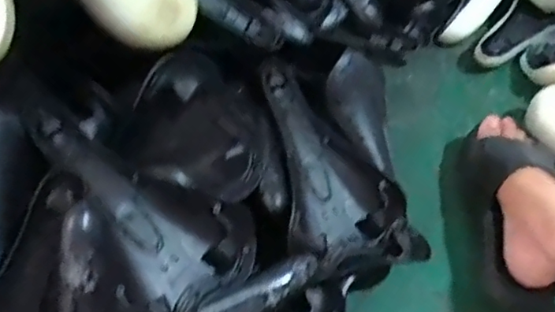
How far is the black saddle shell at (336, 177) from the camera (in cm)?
62.8
